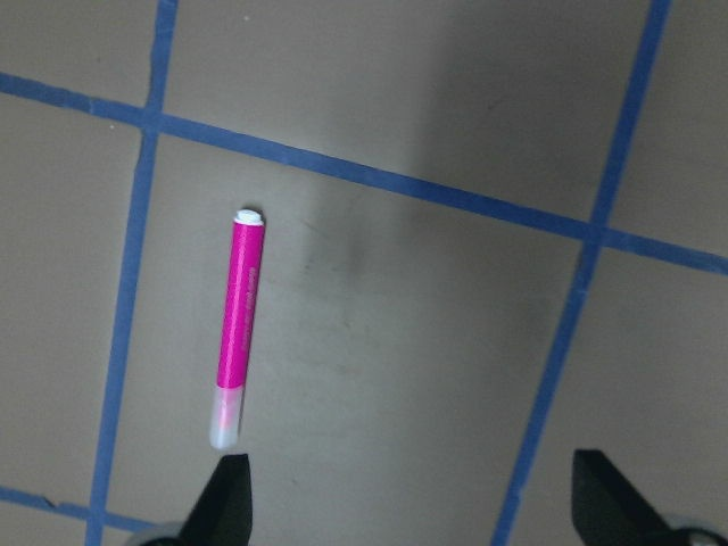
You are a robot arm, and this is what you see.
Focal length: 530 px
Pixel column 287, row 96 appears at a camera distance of 0.270 metres.
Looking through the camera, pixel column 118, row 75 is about 0.267 metres away.
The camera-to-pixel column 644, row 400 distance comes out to 0.306 metres.
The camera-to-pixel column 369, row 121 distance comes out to 0.273 metres.
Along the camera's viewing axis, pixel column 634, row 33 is 0.262 metres out.
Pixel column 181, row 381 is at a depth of 0.304 metres.
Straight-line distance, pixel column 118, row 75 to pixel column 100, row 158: 0.044 metres.
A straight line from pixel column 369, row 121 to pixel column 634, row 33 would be 0.139 metres long.
